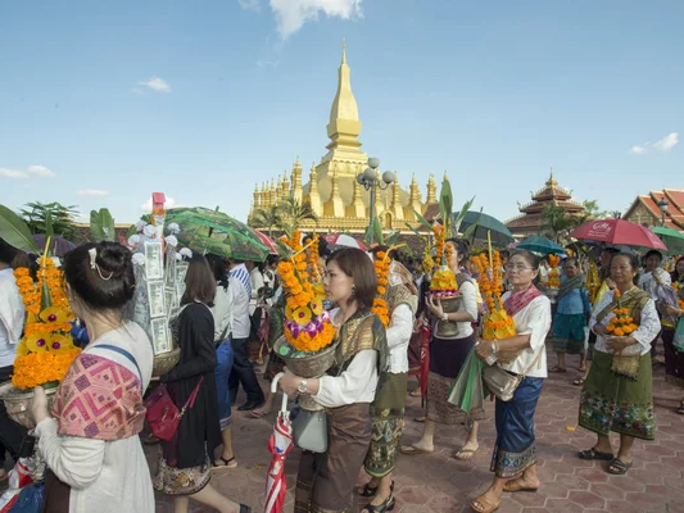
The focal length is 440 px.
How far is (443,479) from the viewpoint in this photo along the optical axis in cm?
402

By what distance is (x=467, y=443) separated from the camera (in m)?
4.50

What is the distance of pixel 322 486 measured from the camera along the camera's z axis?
7.68 feet

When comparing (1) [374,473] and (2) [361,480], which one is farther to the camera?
(2) [361,480]

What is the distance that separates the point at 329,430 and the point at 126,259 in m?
1.37

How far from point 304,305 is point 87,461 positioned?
1.09 meters

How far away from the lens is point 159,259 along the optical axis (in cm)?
260

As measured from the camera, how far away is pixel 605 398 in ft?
13.8

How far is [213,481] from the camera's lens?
3918 millimetres

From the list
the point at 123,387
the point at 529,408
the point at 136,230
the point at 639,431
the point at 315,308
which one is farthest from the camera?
the point at 639,431

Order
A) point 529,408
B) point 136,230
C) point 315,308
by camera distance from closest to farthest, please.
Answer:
1. point 315,308
2. point 136,230
3. point 529,408

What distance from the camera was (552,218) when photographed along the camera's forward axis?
103 ft

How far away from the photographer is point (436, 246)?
15.4ft

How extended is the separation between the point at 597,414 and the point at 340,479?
3220mm

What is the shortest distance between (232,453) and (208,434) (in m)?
1.39

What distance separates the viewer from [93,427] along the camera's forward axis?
5.45ft

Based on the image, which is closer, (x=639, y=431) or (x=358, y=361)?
(x=358, y=361)

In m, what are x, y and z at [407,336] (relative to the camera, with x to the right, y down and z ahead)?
(0.52, 0.64, 3.48)

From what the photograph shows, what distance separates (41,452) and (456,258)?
12.7ft

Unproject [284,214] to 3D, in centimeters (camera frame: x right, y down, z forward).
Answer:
(-446, -324, 3381)

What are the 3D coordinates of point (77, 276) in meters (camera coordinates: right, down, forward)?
(-1.12, 0.08, 1.86)

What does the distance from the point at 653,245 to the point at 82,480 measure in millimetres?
6662
